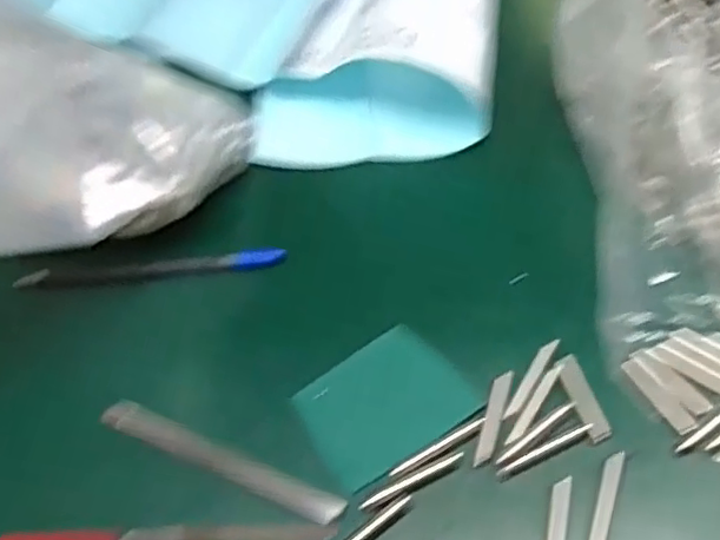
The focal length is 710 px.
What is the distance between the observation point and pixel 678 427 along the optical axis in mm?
327

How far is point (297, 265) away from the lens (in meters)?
0.462

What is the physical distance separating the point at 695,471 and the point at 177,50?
0.430 meters

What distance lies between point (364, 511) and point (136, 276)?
20.9 cm

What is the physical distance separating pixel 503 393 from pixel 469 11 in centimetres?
24.2

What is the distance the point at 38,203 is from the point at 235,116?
14.3 centimetres

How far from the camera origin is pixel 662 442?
0.325 metres

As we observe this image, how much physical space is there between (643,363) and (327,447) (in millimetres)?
170

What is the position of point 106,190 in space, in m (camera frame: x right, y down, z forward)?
(-0.118, -0.035, 0.394)

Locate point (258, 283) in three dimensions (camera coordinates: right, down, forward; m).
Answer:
(-0.057, 0.012, 0.459)

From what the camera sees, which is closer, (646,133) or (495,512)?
(495,512)

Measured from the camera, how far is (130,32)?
0.546 metres

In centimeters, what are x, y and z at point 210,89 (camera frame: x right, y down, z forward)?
(-8.6, -10.9, 49.7)

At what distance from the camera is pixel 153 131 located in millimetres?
415

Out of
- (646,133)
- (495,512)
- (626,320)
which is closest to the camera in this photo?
(495,512)

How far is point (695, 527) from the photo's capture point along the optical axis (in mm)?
299

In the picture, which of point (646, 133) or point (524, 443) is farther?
point (646, 133)

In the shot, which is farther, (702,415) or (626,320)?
(626,320)

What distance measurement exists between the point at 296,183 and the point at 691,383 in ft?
0.894

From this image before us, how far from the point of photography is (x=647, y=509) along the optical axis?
30.7 centimetres

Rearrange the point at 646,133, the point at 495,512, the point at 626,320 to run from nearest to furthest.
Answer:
the point at 495,512
the point at 626,320
the point at 646,133

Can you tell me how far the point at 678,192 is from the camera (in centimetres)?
39.2

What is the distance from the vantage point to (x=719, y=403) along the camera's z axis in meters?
0.327
